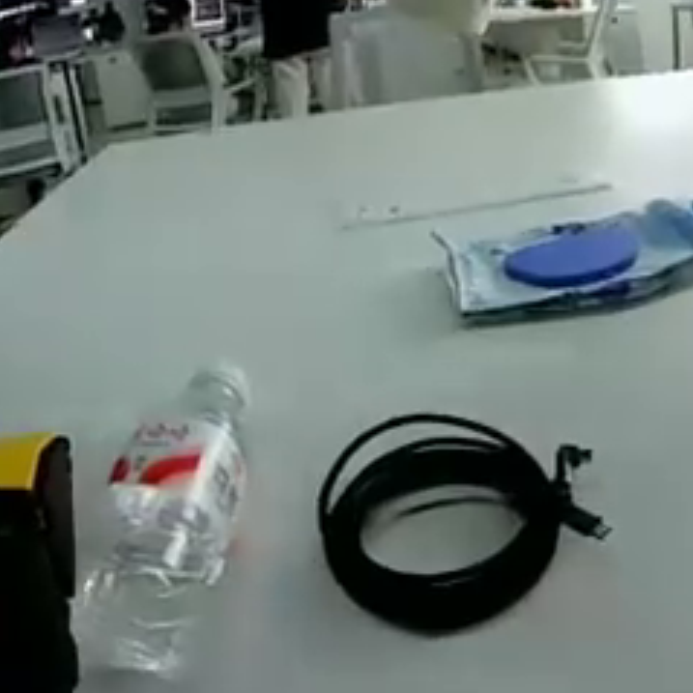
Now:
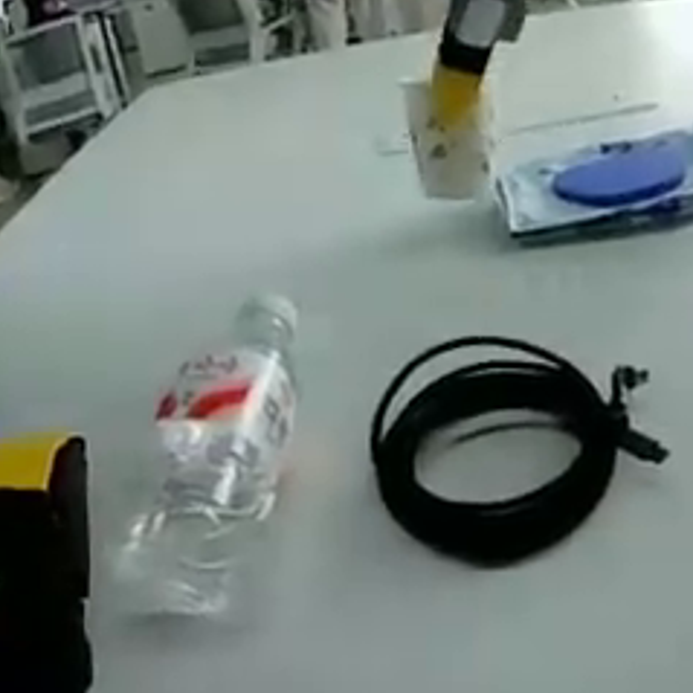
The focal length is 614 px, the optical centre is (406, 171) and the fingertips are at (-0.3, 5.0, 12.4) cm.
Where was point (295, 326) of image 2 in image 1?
[245, 397]
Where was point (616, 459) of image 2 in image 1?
[559, 534]
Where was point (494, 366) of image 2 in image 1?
[441, 443]
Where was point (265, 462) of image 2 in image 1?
[215, 528]
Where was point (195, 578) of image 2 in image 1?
[146, 636]
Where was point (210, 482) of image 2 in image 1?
[161, 545]
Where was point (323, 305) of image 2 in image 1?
[274, 377]
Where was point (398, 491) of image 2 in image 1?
[346, 561]
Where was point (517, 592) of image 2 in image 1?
[463, 660]
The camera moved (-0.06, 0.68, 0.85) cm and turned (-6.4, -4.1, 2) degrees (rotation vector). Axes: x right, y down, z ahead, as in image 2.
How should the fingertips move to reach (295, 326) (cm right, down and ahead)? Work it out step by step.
Same point in image 1: (245, 397)
Lens distortion: too large to triangulate
Depth ≈ 32.0 cm
Right of the camera ≈ -6.0 cm
Down from the camera ≈ 8.4 cm
Offset = (right, down, depth) − fingertips = (-6.0, 8.4, 32.0) − (-0.3, 5.0, 12.4) = (-5.7, 3.4, 19.6) cm
If I closed now, would that point be between the fingertips? no
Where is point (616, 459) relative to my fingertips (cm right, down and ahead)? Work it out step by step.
Same point in image 1: (559, 534)
Lens distortion: too large to triangulate
Depth ≈ 22.2 cm
Right of the camera ≈ 8.6 cm
Down from the camera ≈ 11.9 cm
Offset = (right, down, depth) − fingertips = (8.6, 11.9, 22.2) − (-0.3, 5.0, 12.4) = (8.9, 6.9, 9.8) cm
If I closed now, would that point be between the fingertips? no
